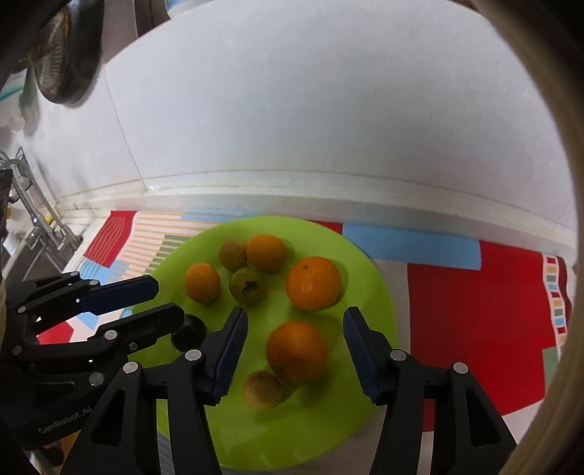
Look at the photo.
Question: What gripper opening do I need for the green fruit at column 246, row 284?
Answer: 1.0 in

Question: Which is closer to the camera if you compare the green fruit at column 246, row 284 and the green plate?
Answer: The green plate

